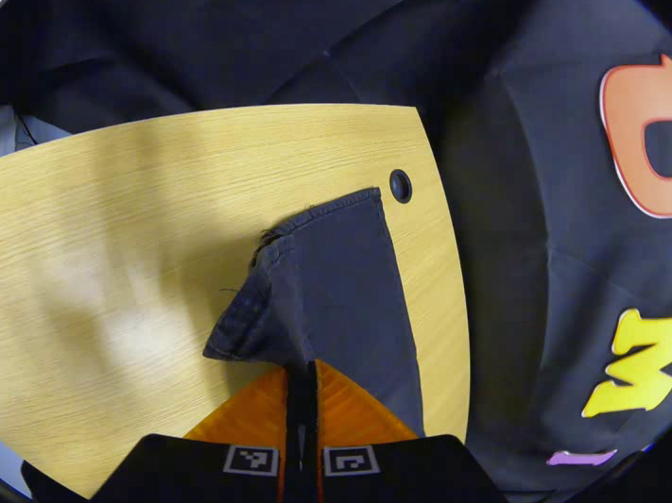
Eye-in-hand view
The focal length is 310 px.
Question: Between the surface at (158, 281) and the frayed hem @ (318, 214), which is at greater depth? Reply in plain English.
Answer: Between the frayed hem @ (318, 214) and the surface at (158, 281), the one that lies farther from the camera is the frayed hem @ (318, 214).

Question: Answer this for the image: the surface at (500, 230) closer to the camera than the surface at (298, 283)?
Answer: No.

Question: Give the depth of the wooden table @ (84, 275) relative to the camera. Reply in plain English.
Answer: The photo places the wooden table @ (84, 275) at a depth of 6.4 inches.

